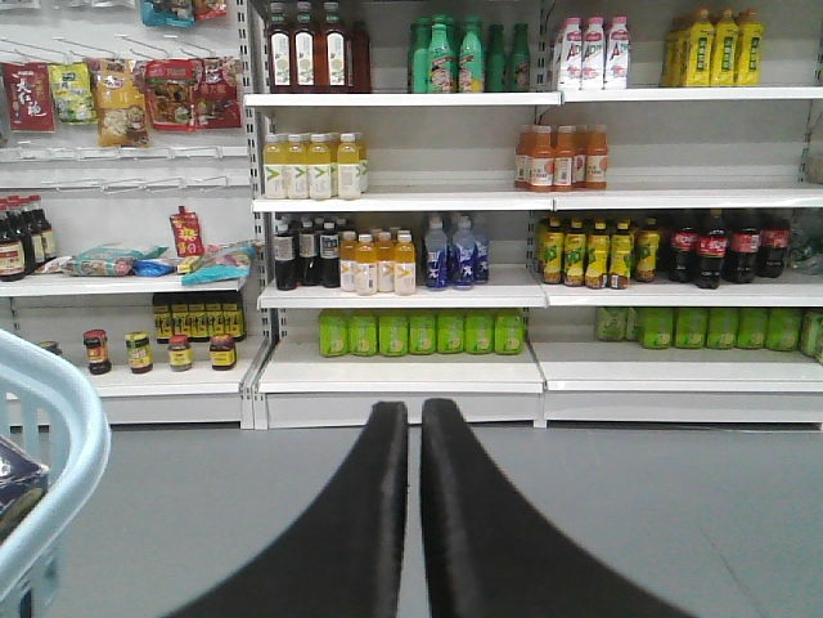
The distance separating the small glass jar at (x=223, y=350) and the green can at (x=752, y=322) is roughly 1707 mm.
